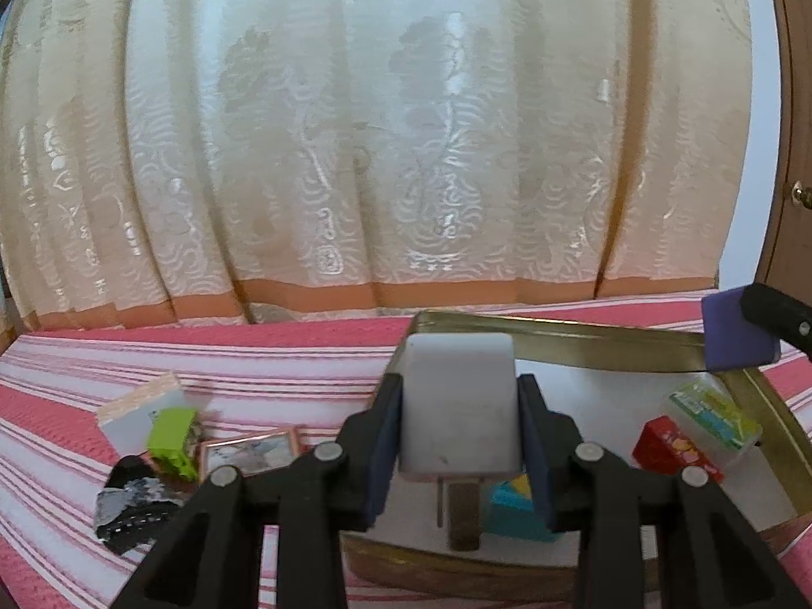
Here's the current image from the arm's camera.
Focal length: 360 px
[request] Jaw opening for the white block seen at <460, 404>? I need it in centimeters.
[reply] Around 3.5 centimeters, I'd say.
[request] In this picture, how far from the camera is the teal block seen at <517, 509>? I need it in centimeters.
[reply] Roughly 14.5 centimeters from the viewpoint.
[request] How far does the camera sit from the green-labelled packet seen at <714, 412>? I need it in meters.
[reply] 0.199 meters, roughly.
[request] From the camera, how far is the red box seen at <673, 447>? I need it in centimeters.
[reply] It's about 17.2 centimeters away.
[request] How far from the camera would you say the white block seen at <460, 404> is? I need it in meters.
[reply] It's 0.106 meters away.
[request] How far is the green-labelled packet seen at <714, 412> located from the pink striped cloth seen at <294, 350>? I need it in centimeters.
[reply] The distance is about 35.9 centimeters.
